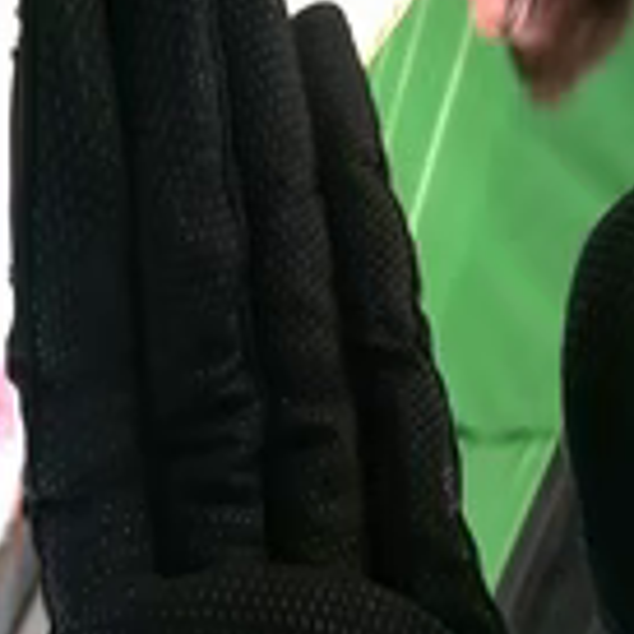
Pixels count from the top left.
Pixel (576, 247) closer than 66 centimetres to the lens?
no
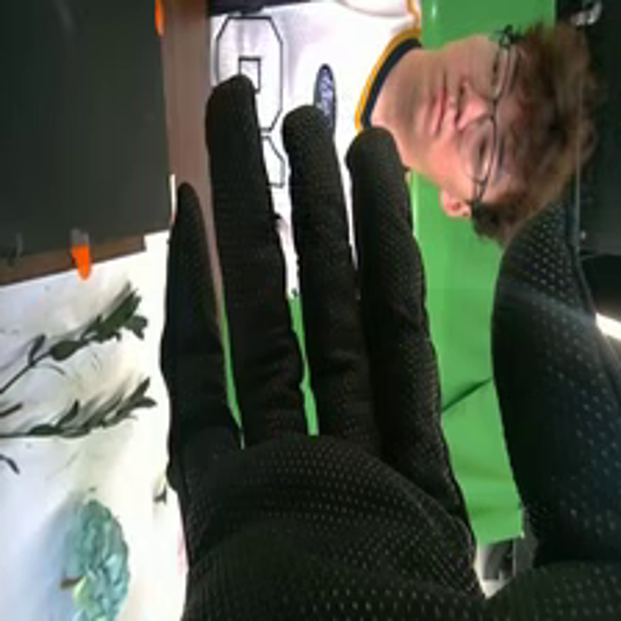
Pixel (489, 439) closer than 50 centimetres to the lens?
no
